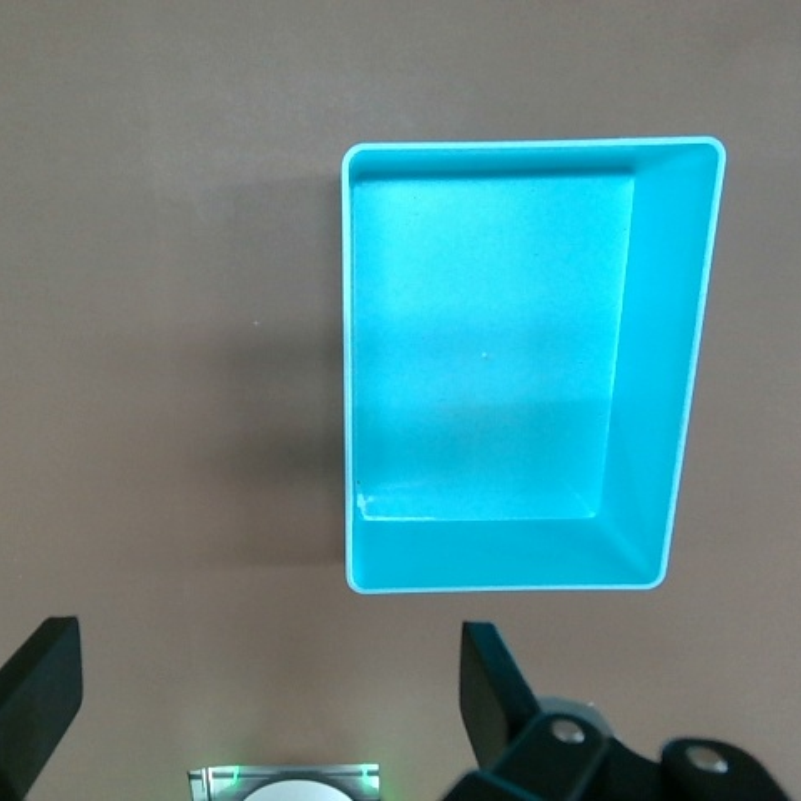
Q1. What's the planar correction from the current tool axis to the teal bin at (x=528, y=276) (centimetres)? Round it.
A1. right 18 centimetres, then up 12 centimetres

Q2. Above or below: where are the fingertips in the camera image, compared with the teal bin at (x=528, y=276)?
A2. below

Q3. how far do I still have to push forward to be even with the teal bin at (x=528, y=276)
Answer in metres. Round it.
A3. 0.37 metres

